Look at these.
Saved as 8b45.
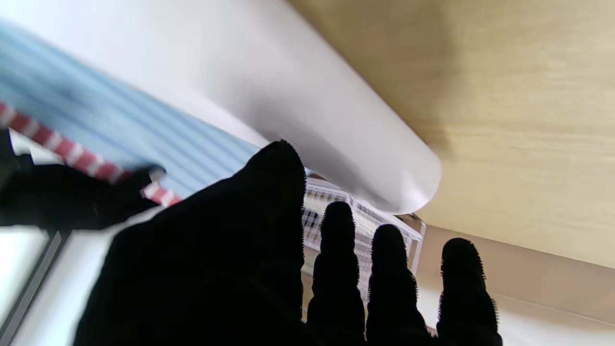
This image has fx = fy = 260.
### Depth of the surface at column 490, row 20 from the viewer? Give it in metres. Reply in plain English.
In this image, the depth of the surface at column 490, row 20 is roughly 0.082 meters.

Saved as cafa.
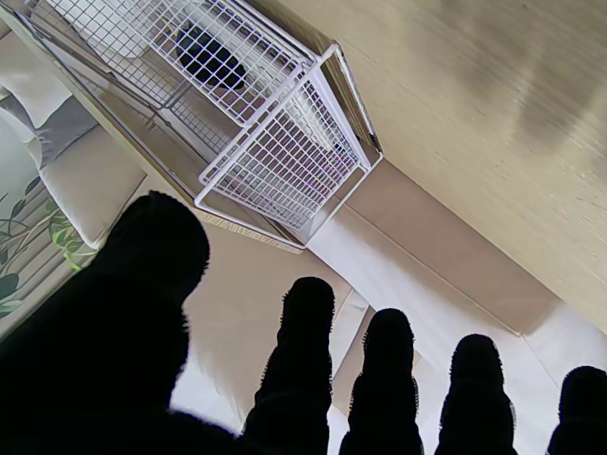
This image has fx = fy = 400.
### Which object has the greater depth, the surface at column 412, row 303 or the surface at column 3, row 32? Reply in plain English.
Measured from the camera, the farther of the surface at column 412, row 303 and the surface at column 3, row 32 is the surface at column 3, row 32.

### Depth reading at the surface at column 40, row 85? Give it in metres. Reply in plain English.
The z-distance from the camera to the surface at column 40, row 85 is 0.821 meters.

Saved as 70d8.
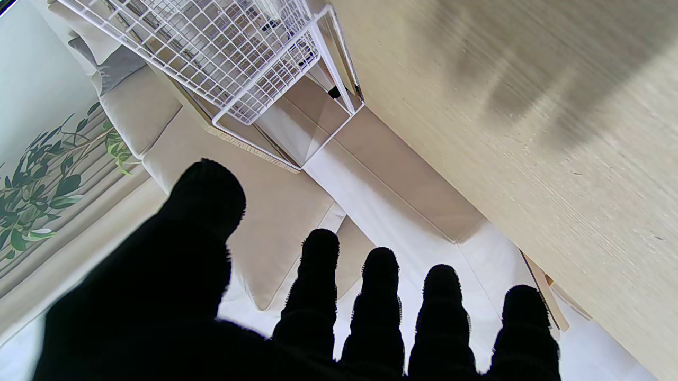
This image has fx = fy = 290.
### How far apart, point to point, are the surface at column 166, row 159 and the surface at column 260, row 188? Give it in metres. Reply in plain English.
The distance of the surface at column 166, row 159 from the surface at column 260, row 188 is about 0.176 meters.

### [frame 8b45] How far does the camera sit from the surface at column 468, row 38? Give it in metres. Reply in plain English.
The surface at column 468, row 38 lies at roughly 0.090 meters from the camera.

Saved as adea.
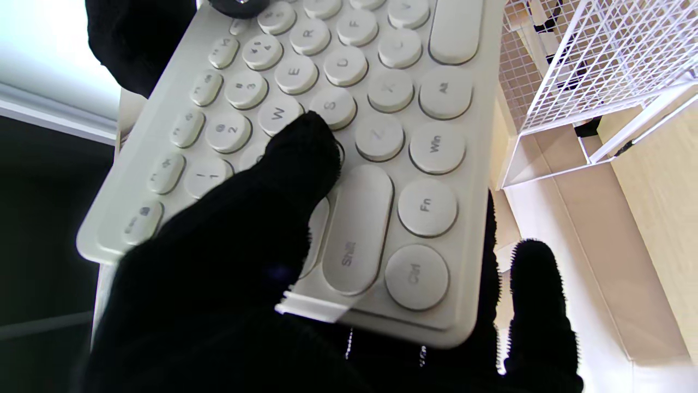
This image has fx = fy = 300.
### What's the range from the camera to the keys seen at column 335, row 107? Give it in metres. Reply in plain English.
The depth of the keys seen at column 335, row 107 is 0.125 meters.

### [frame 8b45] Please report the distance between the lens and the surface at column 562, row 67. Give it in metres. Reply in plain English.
Looking through the camera, the surface at column 562, row 67 is about 0.087 meters away.

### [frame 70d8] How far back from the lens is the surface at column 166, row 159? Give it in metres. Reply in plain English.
As far as I can tell, the surface at column 166, row 159 is 0.529 meters from the camera.

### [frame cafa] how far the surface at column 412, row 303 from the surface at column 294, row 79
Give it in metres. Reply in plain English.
In the real scene, the surface at column 412, row 303 and the surface at column 294, row 79 are separated by 0.317 meters, point to point.

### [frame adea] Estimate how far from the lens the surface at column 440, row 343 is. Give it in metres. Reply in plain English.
The estimated depth of the surface at column 440, row 343 from the camera is 0.093 meters.

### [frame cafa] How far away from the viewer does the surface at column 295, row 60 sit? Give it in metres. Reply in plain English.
Seen from the camera, the surface at column 295, row 60 lies at a depth of 0.335 meters.

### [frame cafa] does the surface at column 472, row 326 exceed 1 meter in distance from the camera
no

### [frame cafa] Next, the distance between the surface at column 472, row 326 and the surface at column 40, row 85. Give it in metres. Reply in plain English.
The 3D distance between the surface at column 472, row 326 and the surface at column 40, row 85 comes to 0.890 meters.

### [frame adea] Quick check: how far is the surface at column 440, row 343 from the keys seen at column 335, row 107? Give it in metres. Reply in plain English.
The real-world distance between the surface at column 440, row 343 and the keys seen at column 335, row 107 is approximately 0.096 meters.

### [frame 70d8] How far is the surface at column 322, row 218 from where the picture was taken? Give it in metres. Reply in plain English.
The scene depth at the surface at column 322, row 218 is 0.551 meters.

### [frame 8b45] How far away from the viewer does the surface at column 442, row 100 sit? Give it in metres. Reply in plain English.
In camera coordinates, the surface at column 442, row 100 has a depth of 0.124 meters.

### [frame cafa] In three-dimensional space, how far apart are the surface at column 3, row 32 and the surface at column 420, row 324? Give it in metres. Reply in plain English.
The 3D distance between the surface at column 3, row 32 and the surface at column 420, row 324 comes to 0.989 meters.

